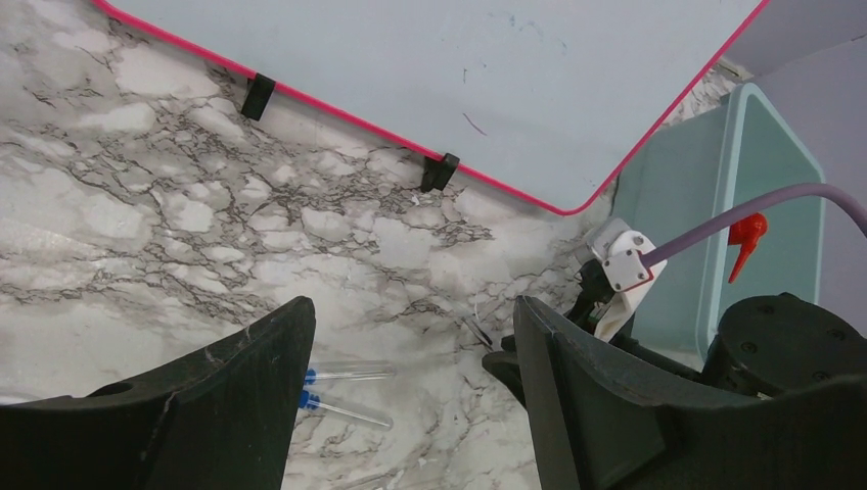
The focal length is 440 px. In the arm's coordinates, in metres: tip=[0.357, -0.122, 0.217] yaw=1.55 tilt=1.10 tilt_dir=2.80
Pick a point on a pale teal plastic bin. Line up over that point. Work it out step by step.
Pale teal plastic bin: pixel (730, 155)
Going straight down, the gripper lands at: (276, 308)
Offset right in the picture ≈ 0.360 m
Offset up in the picture ≈ 0.138 m
Picture right, in the arm's axes = (cos(yaw), sin(yaw)) = (cos(1.55), sin(1.55)) = (0.021, 1.000)
Picture up, in the arm's axes = (-sin(yaw), cos(yaw)) = (-1.000, 0.021)
Move = offset right × picture right + offset up × picture up = 0.360 × (0.021, 1.000) + 0.138 × (-1.000, 0.021) = (-0.130, 0.363) m
New position = tip + move = (0.357, -0.122) + (-0.130, 0.363) = (0.227, 0.241) m
Length of the move = √((-0.130)² + 0.363²) = 0.386 m
Lined up before moving (within 0.02 m)? 0.386 ≥ 0.02, so no
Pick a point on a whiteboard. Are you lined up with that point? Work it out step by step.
Whiteboard: pixel (531, 87)
Going straight down, the gripper lands at: (276, 308)
Offset right in the picture ≈ 0.160 m
Offset up in the picture ≈ 0.170 m
Picture right, in the arm's axes = (cos(yaw), sin(yaw)) = (cos(1.55), sin(1.55)) = (0.021, 1.000)
Picture up, in the arm's axes = (-sin(yaw), cos(yaw)) = (-1.000, 0.021)
Move = offset right × picture right + offset up × picture up = 0.160 × (0.021, 1.000) + 0.170 × (-1.000, 0.021) = (-0.167, 0.164) m
New position = tip + move = (0.357, -0.122) + (-0.167, 0.164) = (0.190, 0.042) m
Length of the move = √((-0.167)² + 0.164²) = 0.234 m
Lined up (within 0.02 m)? 0.234 ≥ 0.02, so no
